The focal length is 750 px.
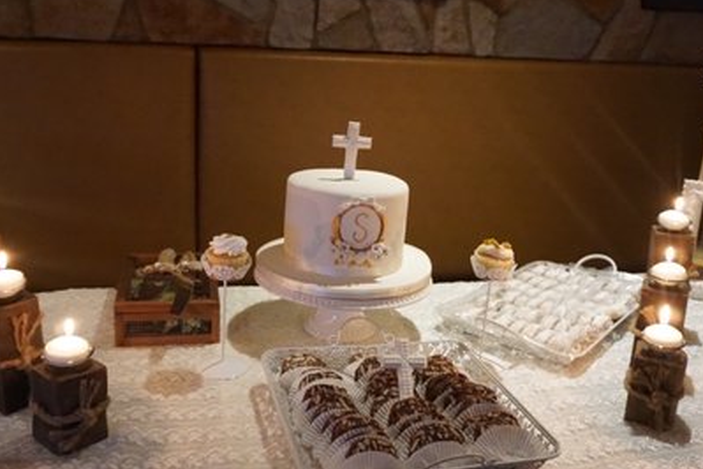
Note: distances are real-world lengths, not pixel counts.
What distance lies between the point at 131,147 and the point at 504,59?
0.83m

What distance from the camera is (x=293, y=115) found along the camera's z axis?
60.8 inches

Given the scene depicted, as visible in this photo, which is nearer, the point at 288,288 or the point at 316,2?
the point at 288,288

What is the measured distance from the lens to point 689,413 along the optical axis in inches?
44.3

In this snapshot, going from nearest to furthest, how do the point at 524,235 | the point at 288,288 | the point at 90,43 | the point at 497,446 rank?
1. the point at 497,446
2. the point at 288,288
3. the point at 90,43
4. the point at 524,235

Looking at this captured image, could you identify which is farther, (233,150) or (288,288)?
(233,150)

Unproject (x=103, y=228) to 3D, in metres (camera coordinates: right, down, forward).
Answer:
(-0.51, -0.01, 1.55)

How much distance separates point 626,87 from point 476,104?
0.37 m

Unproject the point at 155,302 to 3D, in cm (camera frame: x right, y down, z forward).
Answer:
(-32, 11, 124)

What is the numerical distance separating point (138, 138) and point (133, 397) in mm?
601

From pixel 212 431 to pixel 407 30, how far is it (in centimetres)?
97

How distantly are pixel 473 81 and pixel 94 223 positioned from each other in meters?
0.85

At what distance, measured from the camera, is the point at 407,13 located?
160 centimetres

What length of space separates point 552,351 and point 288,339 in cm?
44

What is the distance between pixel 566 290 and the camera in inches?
59.5

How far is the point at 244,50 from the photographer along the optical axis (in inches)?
59.3

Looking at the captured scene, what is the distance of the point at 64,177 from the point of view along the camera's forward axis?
4.89 ft

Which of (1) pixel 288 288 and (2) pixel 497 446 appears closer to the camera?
(2) pixel 497 446

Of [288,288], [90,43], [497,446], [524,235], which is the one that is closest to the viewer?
[497,446]

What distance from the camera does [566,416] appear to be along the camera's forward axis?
1.10 meters

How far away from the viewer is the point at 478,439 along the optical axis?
963 mm

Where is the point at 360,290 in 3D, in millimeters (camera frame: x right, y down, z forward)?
(14, 86, 1179)

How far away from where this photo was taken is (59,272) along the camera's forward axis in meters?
1.56
